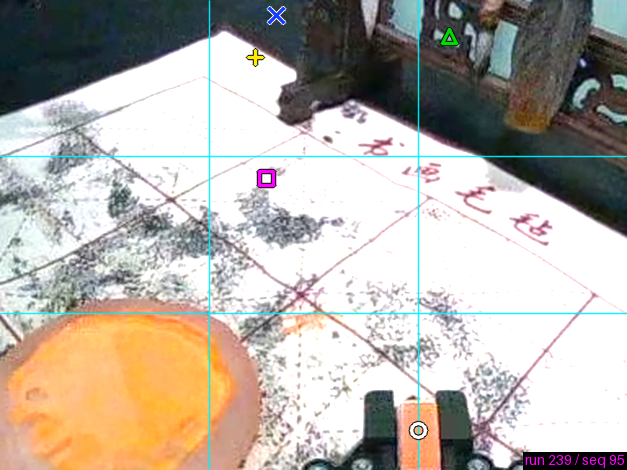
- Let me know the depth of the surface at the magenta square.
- The camera is 36.9cm from the surface at the magenta square.
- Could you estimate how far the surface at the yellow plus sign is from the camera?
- Estimated at 47.8cm.
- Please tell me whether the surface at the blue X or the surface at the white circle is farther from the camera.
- The surface at the blue X is further away.
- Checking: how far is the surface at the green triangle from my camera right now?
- That's 35.5cm.
